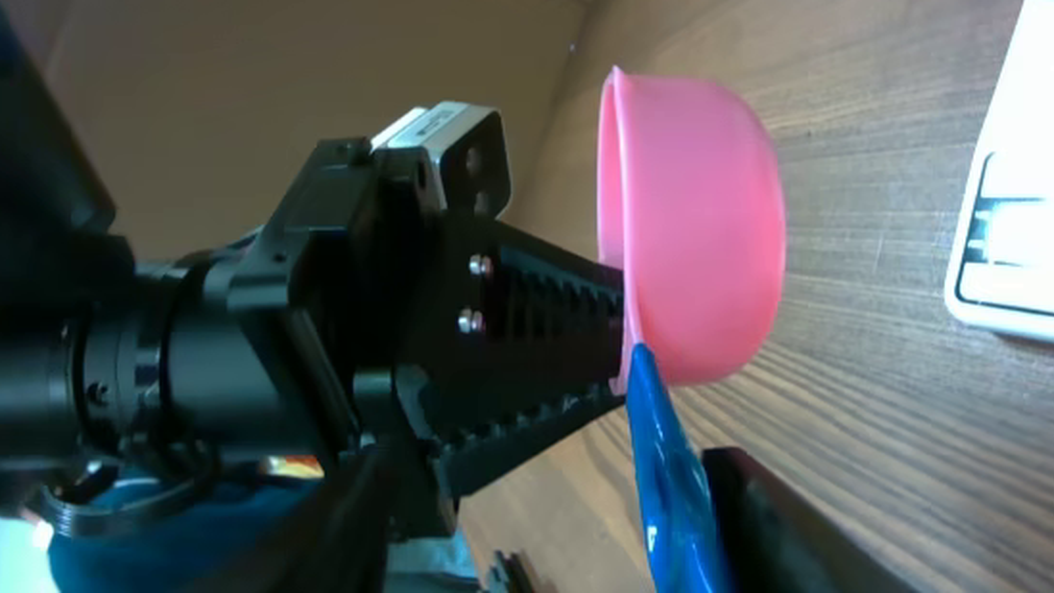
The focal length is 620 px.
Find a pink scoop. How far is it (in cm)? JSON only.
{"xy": [688, 177], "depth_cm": 11.5}
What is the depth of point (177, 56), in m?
0.760
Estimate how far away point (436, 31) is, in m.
0.838
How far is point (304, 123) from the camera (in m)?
0.801
